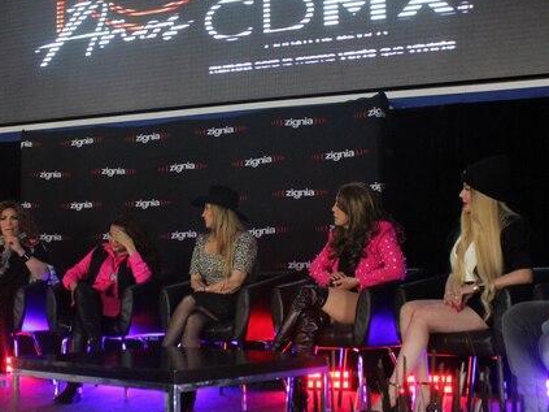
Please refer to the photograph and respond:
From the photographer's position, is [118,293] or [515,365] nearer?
[515,365]

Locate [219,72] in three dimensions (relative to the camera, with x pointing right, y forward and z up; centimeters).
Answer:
(-34, 570, 84)

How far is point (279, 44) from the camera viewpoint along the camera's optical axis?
5.54 m

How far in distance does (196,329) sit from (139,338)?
0.76 meters

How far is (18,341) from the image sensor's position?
6195 millimetres

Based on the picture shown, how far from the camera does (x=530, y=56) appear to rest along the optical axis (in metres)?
5.04

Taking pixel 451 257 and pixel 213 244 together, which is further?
pixel 213 244

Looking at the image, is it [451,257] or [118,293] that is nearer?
[451,257]

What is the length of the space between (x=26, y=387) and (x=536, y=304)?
3257mm

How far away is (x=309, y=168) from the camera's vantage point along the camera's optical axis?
5.37 metres

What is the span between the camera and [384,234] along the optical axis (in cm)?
453

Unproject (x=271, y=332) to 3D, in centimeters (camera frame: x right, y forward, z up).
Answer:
(-1, 473, -66)

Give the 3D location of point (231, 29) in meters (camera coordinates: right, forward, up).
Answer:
(-0.27, 5.69, 1.11)

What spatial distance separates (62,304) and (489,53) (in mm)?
2777

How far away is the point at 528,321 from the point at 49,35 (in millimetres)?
4088

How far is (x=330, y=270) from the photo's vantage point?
15.4 feet

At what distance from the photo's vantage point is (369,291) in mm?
4145

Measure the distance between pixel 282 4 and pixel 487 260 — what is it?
234 centimetres

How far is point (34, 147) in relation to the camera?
6153 millimetres

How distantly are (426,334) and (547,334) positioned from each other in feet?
2.42

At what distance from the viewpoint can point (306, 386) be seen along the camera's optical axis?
13.2 feet

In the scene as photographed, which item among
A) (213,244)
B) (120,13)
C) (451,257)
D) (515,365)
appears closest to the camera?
(515,365)

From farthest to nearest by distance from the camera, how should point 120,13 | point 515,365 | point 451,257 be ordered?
point 120,13, point 451,257, point 515,365
